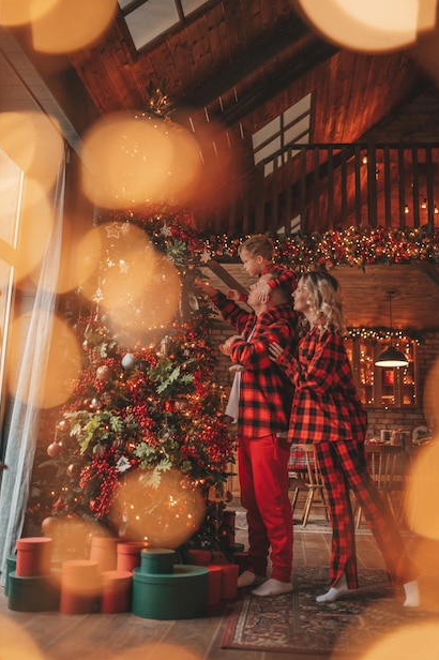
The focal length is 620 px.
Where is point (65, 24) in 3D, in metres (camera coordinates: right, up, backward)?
(-0.87, 1.72, -3.48)

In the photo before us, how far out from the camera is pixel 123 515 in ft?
9.91

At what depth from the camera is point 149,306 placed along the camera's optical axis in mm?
3204

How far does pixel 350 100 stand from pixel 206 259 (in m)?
6.21

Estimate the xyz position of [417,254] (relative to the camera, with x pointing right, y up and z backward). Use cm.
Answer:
(201, 77, -627)

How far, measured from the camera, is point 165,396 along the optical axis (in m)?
3.09

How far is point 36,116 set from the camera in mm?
3608

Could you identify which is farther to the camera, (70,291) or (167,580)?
(70,291)

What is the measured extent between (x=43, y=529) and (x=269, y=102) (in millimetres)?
5258

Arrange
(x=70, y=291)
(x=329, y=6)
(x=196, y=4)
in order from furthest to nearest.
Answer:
(x=329, y=6), (x=196, y=4), (x=70, y=291)

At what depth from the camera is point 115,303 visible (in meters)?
3.25

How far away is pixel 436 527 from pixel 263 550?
3.15 m

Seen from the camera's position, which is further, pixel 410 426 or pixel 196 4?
pixel 410 426

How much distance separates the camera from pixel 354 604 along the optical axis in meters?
2.79

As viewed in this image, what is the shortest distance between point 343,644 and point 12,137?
311 centimetres

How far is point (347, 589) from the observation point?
289 centimetres

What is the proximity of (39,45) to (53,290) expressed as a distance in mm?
1300

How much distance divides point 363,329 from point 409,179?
3.14 metres

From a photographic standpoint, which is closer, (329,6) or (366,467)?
(366,467)

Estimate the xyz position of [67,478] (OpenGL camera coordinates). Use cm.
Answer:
(-79, -78, -324)

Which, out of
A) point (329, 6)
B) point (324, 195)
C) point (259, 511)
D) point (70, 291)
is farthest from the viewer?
point (324, 195)

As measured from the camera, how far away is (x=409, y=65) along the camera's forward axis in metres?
9.03

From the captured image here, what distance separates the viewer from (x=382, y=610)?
2709 millimetres
